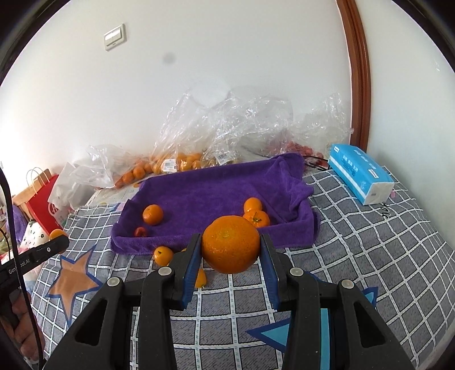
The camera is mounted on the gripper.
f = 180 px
For it to be horizontally centred in the picture, the blue tissue pack would have to travel to the left.
In this picture, the big orange near 231,244 is positioned, with respect to the blue tissue pack, to the left.
Camera depth of the purple towel-lined tray near 192,198 relative to the blue tissue pack: farther.
toward the blue tissue pack, the camera-relative depth direction for the big orange near 231,244: farther
If the purple towel-lined tray near 192,198 were picked up and set down at the blue tissue pack, it would have traveled across the image to the right.
